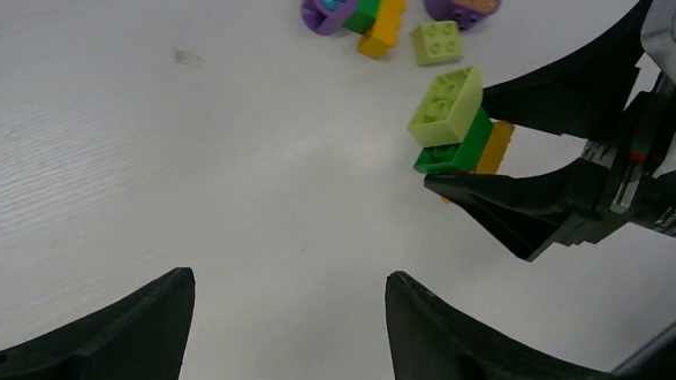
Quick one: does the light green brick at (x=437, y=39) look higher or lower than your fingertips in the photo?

In the photo, the light green brick at (x=437, y=39) appears higher than the fingertips.

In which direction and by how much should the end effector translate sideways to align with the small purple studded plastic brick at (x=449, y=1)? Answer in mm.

Estimate: 131 mm right.

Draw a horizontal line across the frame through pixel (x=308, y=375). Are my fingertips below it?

No.

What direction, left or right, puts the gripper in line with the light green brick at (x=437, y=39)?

The answer is right.

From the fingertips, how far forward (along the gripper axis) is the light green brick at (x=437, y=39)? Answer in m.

Around 0.296 m forward.

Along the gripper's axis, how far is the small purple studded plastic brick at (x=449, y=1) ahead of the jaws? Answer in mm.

About 317 mm.

